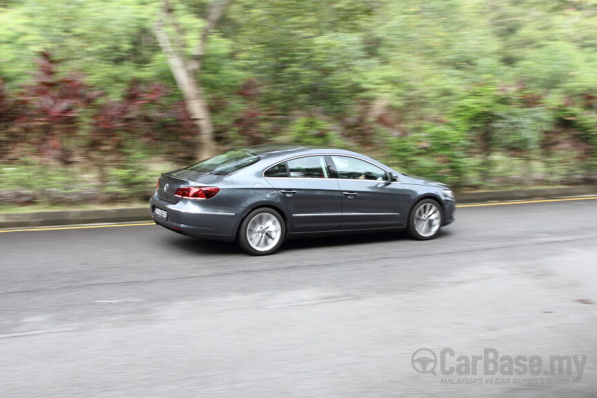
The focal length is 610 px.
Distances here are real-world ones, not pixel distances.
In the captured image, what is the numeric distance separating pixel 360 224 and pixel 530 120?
8.01m

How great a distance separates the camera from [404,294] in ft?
21.6

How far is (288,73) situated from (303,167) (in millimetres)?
6141

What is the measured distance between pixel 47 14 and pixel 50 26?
26 centimetres

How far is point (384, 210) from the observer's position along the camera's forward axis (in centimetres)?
909

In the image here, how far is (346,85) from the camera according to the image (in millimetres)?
14236

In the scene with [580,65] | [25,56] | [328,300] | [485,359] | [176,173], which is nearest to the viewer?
[485,359]

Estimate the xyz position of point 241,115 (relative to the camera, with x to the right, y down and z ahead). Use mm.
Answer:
(-1214, -1771, 12956)

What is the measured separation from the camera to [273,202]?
320 inches

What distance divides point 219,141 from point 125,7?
374 centimetres

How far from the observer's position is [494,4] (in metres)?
24.8

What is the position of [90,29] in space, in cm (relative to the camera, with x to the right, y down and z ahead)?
(-452, -368, 1325)

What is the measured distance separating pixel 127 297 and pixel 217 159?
2979 mm

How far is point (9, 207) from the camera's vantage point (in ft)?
35.9

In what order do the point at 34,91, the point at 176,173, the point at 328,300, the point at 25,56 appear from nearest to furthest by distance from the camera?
the point at 328,300 < the point at 176,173 < the point at 34,91 < the point at 25,56

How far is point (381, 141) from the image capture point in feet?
45.9

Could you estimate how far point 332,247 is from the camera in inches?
352

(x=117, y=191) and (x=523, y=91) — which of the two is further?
(x=523, y=91)

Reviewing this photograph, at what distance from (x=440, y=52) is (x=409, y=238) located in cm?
812

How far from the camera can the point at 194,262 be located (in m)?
7.79

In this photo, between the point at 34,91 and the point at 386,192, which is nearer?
the point at 386,192

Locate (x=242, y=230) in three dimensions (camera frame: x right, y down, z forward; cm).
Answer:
(-73, 41, 797)

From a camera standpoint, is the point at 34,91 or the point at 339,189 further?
the point at 34,91
